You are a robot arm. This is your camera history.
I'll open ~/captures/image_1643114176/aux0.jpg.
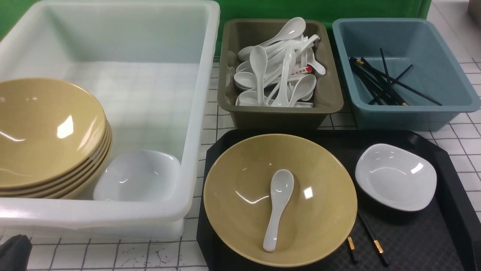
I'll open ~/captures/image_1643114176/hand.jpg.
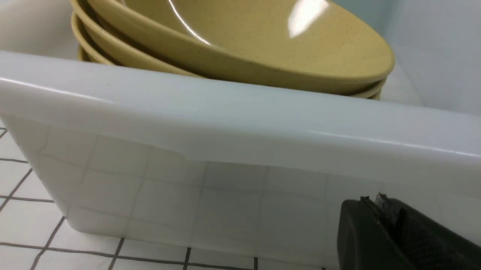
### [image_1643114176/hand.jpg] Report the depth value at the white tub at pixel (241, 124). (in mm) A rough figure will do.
112mm.

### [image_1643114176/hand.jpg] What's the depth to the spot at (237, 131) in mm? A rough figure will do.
112mm.

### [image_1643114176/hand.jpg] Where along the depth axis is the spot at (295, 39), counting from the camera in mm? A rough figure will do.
304mm.

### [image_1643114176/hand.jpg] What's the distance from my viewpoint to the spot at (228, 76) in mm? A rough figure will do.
153mm.

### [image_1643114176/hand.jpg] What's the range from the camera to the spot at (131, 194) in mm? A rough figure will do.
178mm.

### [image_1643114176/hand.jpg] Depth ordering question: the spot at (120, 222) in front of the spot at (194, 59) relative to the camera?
No.

